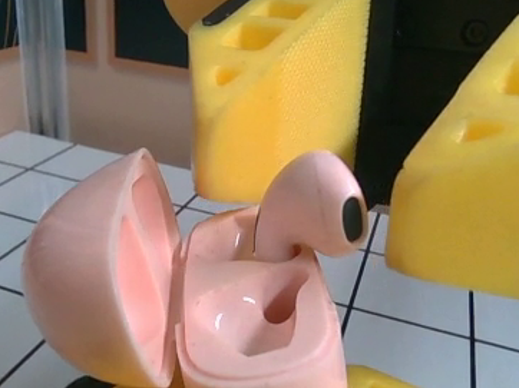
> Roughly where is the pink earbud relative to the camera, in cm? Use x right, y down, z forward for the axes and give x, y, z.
[0.7, 0.2, 7.8]
